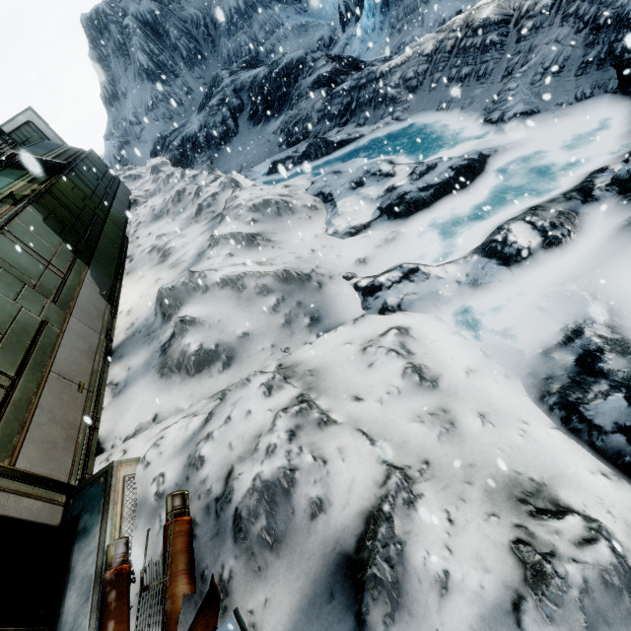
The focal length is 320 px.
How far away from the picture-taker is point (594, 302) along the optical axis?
4.15 metres

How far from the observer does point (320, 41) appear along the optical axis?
25.0 meters

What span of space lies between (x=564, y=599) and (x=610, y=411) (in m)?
1.84

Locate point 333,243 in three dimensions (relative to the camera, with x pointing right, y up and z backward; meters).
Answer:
(0.43, 1.71, -7.43)

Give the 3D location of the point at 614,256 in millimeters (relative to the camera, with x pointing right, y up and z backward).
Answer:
(4261, 835, -4492)

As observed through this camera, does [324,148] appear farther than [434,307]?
Yes

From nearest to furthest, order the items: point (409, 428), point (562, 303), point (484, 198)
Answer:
point (409, 428) < point (562, 303) < point (484, 198)

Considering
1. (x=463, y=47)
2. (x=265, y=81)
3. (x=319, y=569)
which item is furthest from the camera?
(x=265, y=81)

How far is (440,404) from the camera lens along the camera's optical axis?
3750 millimetres

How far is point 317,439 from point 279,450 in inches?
17.0

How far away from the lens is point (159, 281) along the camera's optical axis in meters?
8.54

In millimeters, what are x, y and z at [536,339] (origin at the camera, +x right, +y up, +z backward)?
(2930, -320, -4176)

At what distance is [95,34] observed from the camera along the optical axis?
28203mm

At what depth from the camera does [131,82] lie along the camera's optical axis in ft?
94.5

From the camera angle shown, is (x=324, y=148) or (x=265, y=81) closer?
(x=324, y=148)

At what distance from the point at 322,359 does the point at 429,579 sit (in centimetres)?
294

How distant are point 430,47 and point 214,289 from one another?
11.6m

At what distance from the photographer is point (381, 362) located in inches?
170

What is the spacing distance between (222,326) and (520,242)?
5.27 metres

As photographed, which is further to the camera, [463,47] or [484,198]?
[463,47]

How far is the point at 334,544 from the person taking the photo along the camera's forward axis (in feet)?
9.31

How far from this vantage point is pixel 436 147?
9.12 meters

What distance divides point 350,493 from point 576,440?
2.42 meters
